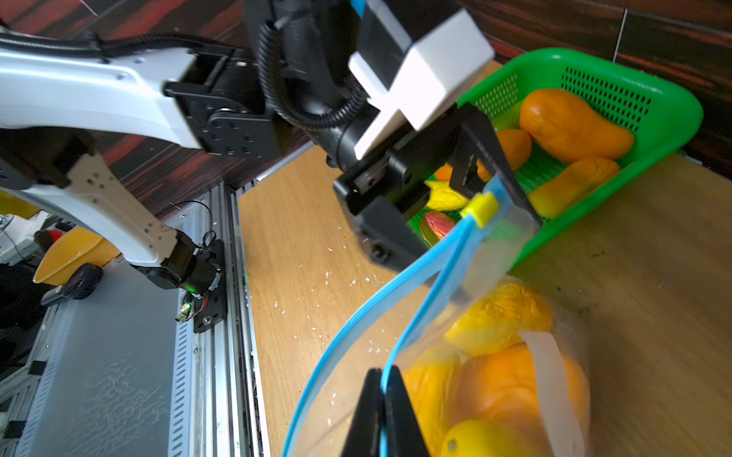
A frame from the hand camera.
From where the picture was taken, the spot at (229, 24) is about 593 mm away.
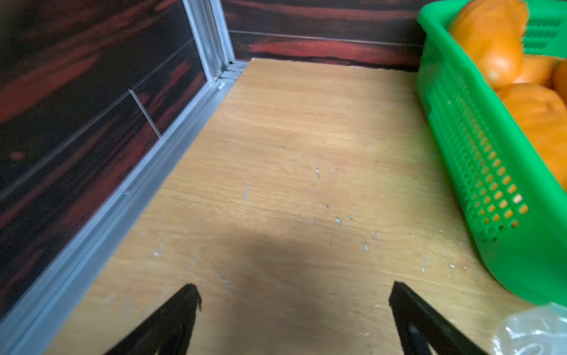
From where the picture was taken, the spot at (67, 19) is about 212 mm away.
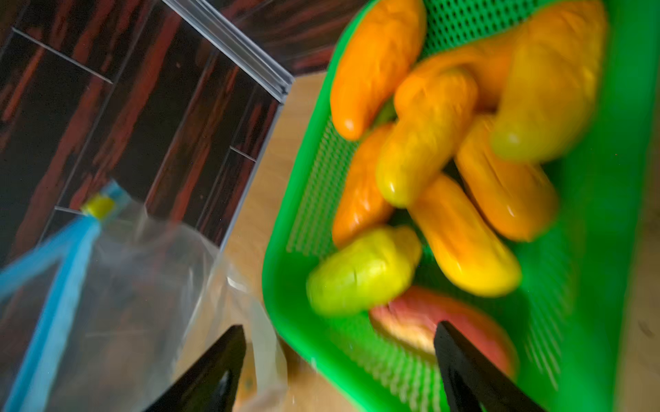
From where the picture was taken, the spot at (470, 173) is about 185 mm away.
